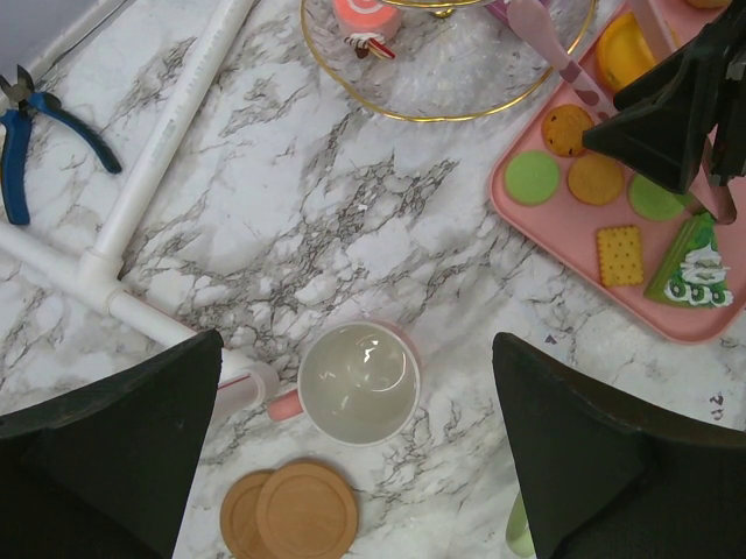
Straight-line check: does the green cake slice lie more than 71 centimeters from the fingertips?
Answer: No.
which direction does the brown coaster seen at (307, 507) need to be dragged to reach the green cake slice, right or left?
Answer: Right.
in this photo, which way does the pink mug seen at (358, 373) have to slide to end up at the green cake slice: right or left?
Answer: Right.
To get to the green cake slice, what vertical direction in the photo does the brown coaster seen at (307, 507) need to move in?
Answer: Up.
